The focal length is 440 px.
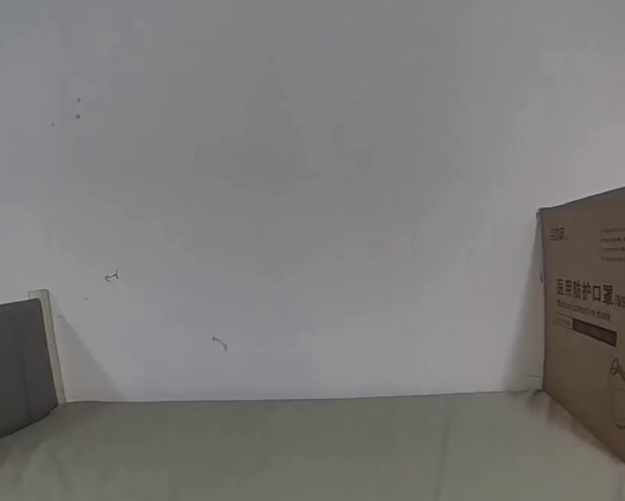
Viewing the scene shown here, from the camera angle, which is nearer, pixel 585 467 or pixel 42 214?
pixel 585 467

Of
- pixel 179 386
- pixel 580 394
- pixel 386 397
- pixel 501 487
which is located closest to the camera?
pixel 501 487

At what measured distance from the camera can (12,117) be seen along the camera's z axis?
133.8 centimetres

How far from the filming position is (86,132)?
1.299 metres

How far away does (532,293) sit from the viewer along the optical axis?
1.141m

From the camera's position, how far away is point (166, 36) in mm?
1280

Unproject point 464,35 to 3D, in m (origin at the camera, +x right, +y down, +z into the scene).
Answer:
(0.447, -0.646, 1.181)

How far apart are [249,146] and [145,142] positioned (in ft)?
1.085

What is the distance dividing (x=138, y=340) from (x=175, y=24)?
101.5 centimetres

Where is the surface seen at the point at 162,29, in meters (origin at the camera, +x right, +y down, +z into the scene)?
(-0.456, -0.735, 1.283)

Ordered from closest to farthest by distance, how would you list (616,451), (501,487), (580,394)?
(501,487), (616,451), (580,394)

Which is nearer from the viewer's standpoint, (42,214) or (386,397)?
(386,397)

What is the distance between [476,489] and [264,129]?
1035 millimetres

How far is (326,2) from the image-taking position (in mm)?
1228

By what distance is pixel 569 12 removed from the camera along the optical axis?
3.731ft

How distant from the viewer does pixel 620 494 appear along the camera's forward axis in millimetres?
510

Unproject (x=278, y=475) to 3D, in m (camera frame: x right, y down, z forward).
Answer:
(-0.056, 0.388, 0.694)

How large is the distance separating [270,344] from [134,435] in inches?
18.00

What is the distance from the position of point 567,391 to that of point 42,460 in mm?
1244

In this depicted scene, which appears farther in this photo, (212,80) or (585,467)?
(212,80)

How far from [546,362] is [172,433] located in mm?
1010

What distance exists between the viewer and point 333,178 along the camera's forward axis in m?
1.212

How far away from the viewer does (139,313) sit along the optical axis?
4.127 ft
